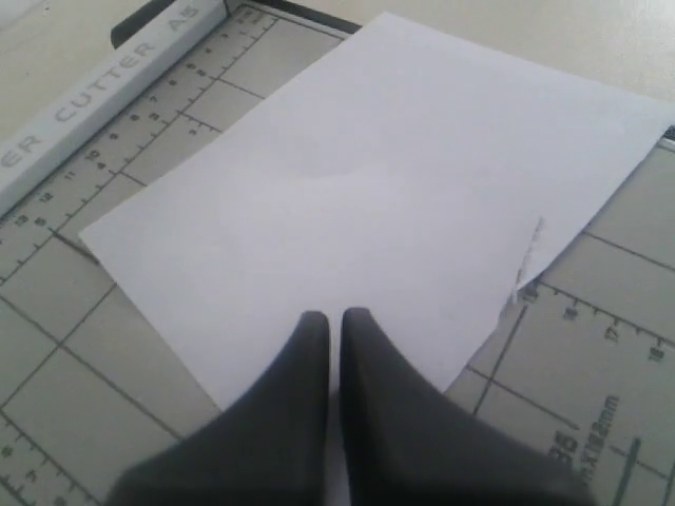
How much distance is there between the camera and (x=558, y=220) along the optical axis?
0.15m

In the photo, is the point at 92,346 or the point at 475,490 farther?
the point at 92,346

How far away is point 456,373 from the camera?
127 millimetres

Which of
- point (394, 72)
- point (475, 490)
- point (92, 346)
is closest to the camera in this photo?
point (475, 490)

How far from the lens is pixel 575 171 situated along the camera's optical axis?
15.9cm

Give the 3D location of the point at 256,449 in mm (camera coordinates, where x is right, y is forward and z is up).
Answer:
(-9, 61, -26)

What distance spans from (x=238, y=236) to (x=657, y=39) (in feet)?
0.63

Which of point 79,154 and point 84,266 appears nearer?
point 84,266

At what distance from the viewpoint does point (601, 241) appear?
14.5cm

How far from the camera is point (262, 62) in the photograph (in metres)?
0.20

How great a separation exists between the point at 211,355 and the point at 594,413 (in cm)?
9.4

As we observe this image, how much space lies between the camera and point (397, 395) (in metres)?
0.08

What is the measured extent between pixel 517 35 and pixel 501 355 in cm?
15.4

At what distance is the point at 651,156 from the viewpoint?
0.16 m

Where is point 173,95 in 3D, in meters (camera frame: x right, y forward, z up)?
(-0.059, 0.191, 0.049)

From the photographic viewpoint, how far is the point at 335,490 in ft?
0.37

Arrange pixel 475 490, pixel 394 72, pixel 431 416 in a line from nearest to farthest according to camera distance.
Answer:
pixel 475 490 → pixel 431 416 → pixel 394 72

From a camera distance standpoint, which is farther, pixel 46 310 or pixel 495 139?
pixel 495 139

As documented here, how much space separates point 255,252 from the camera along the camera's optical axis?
0.500ft

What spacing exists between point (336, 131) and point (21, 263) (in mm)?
106

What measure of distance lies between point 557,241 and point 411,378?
0.264ft

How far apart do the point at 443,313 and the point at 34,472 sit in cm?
10.6

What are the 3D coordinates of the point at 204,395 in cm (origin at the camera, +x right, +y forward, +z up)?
(-3.3, 13.1, -4.2)
